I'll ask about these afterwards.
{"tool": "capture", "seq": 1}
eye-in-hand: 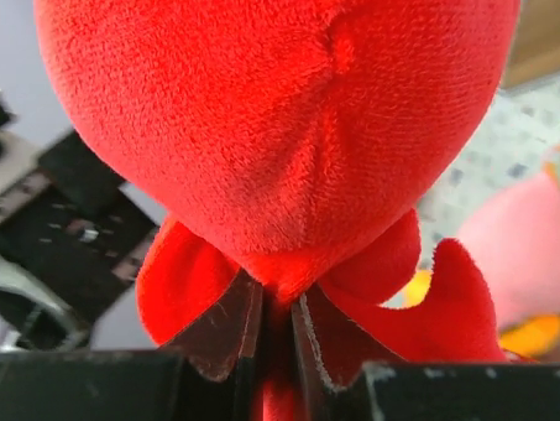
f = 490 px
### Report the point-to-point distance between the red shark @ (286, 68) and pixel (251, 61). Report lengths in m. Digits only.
0.006

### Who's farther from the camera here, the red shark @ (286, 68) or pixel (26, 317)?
pixel (26, 317)

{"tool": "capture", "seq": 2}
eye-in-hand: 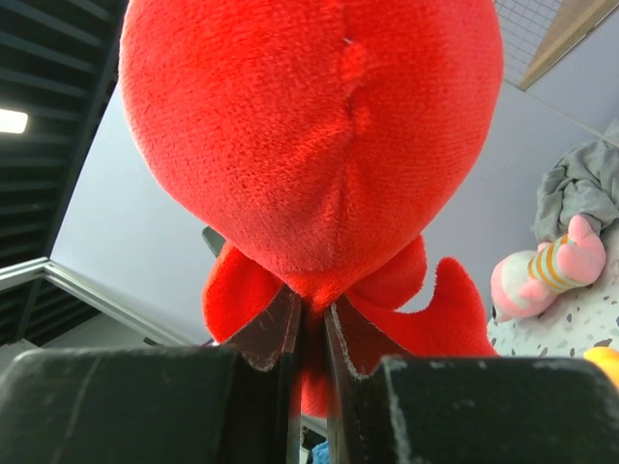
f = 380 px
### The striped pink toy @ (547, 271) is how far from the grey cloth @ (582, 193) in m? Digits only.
0.127

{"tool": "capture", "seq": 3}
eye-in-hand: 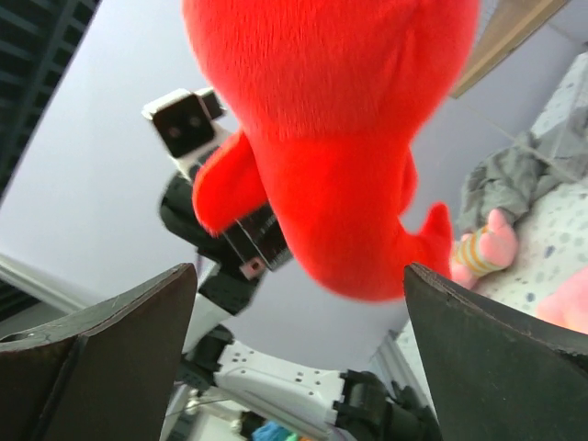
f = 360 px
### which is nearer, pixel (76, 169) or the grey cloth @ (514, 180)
grey cloth @ (514, 180)

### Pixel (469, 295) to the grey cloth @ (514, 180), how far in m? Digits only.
0.599

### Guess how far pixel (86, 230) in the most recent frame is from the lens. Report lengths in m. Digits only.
0.800

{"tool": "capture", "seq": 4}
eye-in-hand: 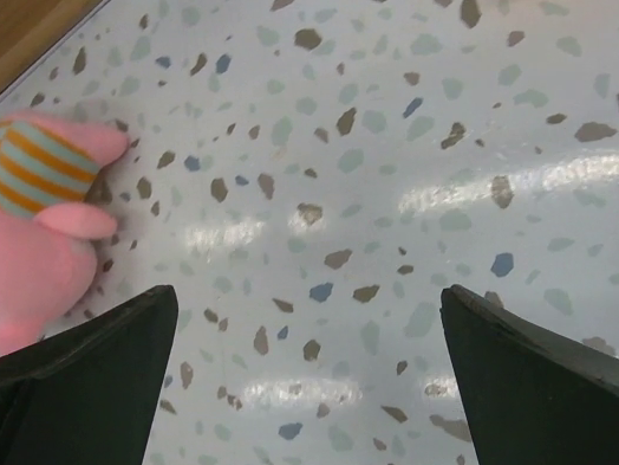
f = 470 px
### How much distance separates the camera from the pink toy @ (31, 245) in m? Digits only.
0.336

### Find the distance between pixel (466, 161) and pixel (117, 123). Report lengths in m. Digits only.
0.286

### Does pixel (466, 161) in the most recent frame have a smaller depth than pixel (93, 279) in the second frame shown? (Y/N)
Y

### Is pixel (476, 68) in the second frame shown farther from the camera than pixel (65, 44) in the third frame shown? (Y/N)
N

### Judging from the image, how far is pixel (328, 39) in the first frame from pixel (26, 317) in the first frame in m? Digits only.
0.250

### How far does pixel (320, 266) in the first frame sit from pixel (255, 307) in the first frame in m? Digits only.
0.017

